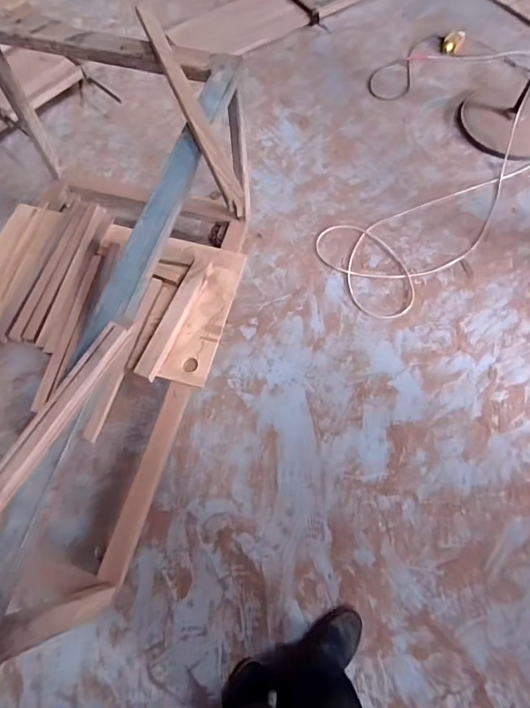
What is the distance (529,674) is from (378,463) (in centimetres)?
57.0

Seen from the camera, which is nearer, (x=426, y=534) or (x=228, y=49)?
(x=426, y=534)

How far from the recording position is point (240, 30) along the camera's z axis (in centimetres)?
197.9

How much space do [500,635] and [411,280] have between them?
1.018m

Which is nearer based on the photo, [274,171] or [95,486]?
[95,486]

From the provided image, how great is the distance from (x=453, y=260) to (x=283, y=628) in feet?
4.088

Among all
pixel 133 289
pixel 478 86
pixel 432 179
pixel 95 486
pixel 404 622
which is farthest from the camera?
pixel 478 86

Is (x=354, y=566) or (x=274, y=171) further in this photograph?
(x=274, y=171)

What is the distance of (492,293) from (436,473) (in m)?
0.646

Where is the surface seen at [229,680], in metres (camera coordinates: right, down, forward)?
(-0.088, 0.783, 1.123)

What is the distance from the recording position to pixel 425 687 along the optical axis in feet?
3.696

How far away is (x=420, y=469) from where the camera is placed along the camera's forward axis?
1304 mm

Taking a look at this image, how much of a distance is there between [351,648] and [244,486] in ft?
1.497

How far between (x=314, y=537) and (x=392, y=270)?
2.958ft

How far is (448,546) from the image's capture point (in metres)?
1.236

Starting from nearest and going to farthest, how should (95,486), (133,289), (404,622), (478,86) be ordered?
(133,289) → (404,622) → (95,486) → (478,86)

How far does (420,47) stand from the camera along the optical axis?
1.817m

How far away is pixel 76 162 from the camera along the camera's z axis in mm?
1723

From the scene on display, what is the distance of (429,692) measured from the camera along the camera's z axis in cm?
112.5

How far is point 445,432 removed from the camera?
1.336 meters

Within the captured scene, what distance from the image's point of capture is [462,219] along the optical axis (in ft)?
5.184

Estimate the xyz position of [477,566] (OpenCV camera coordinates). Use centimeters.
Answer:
(56.0, 55.6, 122.1)

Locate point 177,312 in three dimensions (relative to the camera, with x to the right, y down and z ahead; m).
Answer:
(-0.259, -0.124, 1.279)
